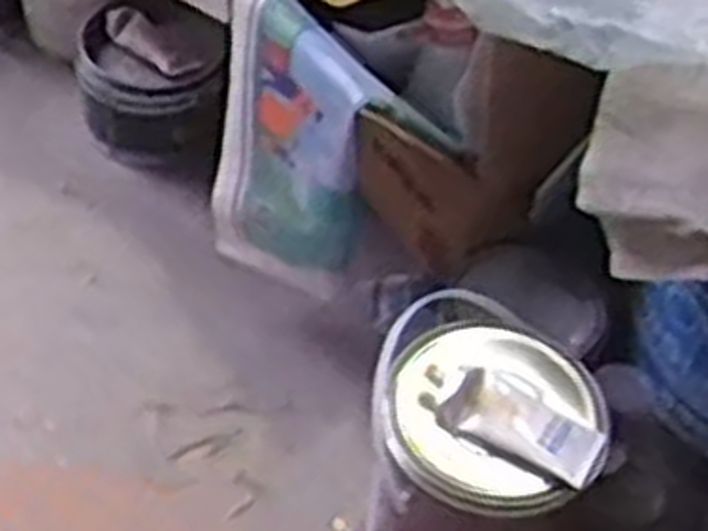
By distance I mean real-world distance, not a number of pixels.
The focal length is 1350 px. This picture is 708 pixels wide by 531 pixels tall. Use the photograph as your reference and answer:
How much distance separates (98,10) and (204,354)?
36.9 centimetres

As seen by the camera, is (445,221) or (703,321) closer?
(703,321)

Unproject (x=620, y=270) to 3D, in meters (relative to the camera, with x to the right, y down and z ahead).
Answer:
(0.189, 0.003, 0.982)

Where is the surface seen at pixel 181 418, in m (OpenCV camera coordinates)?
(-0.141, 0.125, 1.102)

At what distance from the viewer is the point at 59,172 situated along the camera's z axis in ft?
4.137

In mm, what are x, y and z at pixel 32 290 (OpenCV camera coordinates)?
(-288, 23, 1197)

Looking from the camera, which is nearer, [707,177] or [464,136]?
[707,177]

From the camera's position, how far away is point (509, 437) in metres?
0.926

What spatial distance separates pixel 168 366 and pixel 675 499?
42.3 cm

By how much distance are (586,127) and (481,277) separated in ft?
0.627

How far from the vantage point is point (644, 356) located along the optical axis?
1.065m

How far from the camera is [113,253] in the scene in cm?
122.1

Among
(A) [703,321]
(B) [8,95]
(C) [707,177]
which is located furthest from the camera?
(B) [8,95]

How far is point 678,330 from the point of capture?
1.028 m

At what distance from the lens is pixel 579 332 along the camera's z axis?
3.518 feet

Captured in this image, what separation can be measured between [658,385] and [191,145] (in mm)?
488

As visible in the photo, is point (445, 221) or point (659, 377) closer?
point (659, 377)

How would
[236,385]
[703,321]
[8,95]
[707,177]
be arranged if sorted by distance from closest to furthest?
[707,177] < [703,321] < [236,385] < [8,95]

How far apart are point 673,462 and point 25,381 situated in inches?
20.93

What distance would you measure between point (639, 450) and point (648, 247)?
0.220 m

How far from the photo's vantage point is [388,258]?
1220 millimetres

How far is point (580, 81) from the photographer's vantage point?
3.024ft

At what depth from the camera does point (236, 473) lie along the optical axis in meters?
1.085
